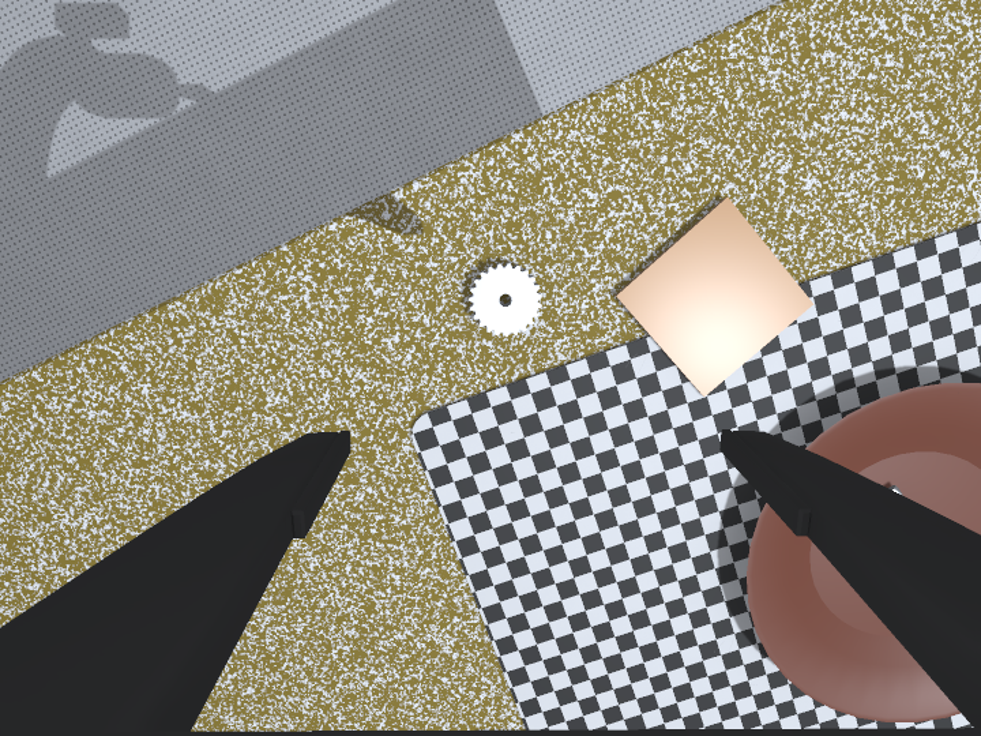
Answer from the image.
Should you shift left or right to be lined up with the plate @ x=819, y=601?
right

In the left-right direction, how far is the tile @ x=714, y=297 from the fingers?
right: 0.101 m

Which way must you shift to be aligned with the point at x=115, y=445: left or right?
left

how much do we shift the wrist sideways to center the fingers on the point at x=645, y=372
right: 0.069 m

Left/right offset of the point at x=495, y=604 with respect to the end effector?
left: 0.007 m

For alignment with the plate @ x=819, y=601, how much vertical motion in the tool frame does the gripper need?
down: 0.164 m

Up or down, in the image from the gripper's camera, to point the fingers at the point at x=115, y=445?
down

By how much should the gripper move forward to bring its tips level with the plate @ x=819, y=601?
0.183 m

